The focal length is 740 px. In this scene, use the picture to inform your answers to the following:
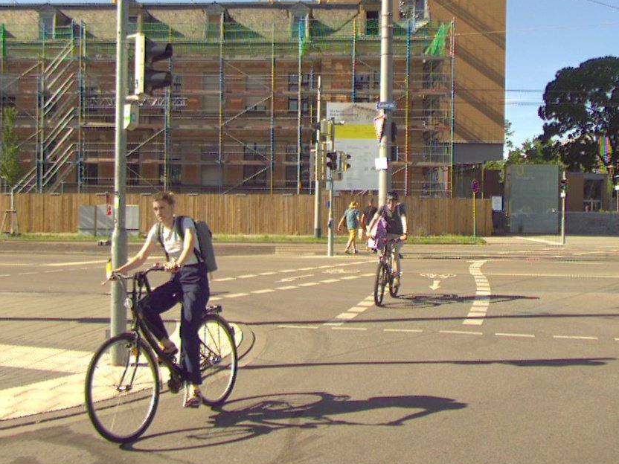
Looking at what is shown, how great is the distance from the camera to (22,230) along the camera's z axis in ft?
112

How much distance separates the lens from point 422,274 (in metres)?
16.4

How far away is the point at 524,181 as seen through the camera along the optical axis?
46.4 meters

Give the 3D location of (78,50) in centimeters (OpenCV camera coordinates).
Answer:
(-1419, -1073, 4426)

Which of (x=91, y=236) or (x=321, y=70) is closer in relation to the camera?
(x=91, y=236)

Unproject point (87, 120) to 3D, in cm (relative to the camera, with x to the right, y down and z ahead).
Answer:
(-1357, -658, 4418)

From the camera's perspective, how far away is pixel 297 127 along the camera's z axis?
43983 mm

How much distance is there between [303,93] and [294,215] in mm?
8852

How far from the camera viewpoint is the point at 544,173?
152 feet

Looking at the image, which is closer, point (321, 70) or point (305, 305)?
point (305, 305)

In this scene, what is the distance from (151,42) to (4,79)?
42055 mm

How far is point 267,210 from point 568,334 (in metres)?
29.8

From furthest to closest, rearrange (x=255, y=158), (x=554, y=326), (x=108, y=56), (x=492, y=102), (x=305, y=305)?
(x=492, y=102)
(x=255, y=158)
(x=108, y=56)
(x=305, y=305)
(x=554, y=326)

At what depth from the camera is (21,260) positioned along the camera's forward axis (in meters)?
19.5

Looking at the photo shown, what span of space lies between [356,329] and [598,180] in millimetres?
75659

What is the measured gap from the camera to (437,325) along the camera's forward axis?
9766 millimetres

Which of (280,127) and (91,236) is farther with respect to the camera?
(280,127)

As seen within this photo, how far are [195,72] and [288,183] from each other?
8.55m

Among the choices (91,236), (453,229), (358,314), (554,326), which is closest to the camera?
(554,326)

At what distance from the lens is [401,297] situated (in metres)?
12.8

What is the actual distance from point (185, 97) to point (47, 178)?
9860mm

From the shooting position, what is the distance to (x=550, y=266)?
60.2 ft

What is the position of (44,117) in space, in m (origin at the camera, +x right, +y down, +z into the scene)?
(-16.34, -6.73, 44.28)
